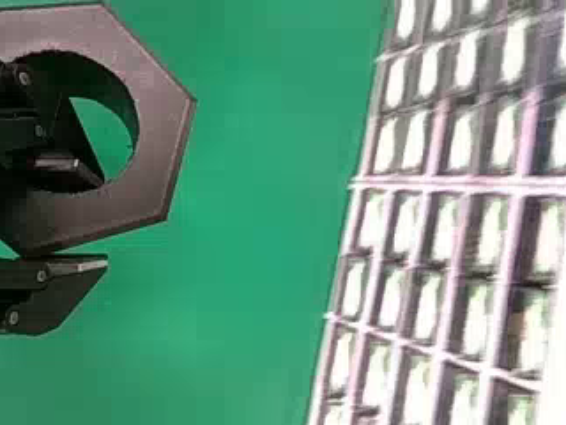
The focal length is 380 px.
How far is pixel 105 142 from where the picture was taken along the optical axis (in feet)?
0.981

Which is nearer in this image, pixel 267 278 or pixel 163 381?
pixel 163 381

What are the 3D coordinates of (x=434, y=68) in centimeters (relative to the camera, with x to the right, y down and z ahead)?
(16.3, -15.6, 42.3)

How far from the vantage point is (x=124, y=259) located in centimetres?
31.3

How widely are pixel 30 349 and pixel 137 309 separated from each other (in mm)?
82

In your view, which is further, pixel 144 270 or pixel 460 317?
pixel 460 317

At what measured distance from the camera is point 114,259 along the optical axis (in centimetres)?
30.8

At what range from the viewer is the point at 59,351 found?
284mm

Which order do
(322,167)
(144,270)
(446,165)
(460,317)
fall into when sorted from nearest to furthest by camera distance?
(144,270), (460,317), (446,165), (322,167)

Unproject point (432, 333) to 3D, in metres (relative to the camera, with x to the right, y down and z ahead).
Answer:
(0.143, 0.117, 0.374)

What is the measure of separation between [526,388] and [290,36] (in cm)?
39.1

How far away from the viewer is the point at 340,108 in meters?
0.461

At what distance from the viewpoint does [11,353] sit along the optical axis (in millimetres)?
264

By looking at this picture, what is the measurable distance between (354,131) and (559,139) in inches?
8.23

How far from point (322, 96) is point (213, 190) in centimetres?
17.7

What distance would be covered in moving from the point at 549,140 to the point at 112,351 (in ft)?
1.362

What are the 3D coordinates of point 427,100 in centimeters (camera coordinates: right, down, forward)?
(15.5, -12.1, 42.1)

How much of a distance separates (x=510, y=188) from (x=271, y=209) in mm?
225

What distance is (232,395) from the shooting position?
0.387 metres

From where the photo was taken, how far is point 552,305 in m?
0.319

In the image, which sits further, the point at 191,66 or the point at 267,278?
the point at 267,278

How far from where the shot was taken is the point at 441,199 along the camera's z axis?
0.398m

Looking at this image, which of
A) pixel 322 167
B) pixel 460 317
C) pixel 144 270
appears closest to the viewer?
pixel 144 270
